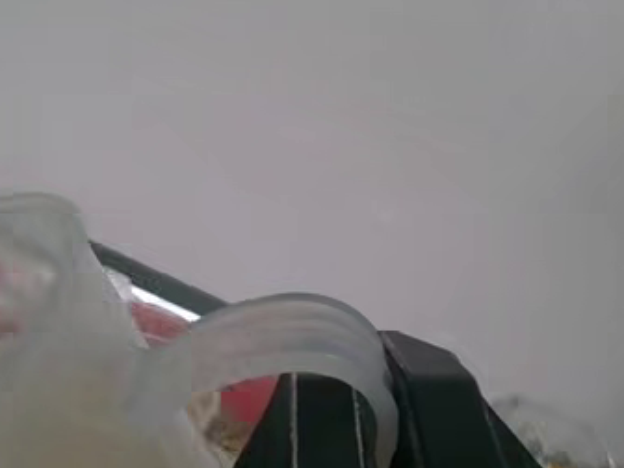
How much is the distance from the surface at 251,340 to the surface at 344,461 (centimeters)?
About 2.1 cm

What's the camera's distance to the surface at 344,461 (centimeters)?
About 6.6 cm

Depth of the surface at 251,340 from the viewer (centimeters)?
About 8.3 cm

